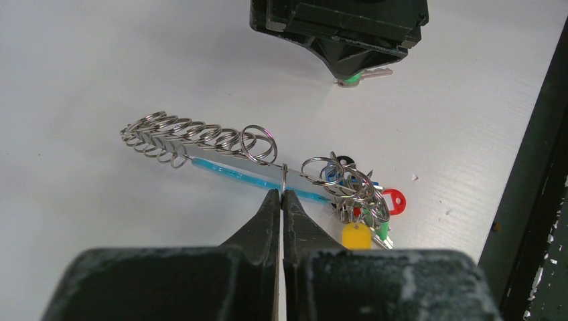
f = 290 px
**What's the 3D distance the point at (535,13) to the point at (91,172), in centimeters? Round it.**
~46 cm

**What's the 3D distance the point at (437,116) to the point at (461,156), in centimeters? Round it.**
~4 cm

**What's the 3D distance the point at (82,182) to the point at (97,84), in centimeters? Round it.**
~10 cm

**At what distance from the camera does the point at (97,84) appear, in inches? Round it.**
~12 in

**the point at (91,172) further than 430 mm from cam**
nope

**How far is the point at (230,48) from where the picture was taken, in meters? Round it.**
~0.30 m

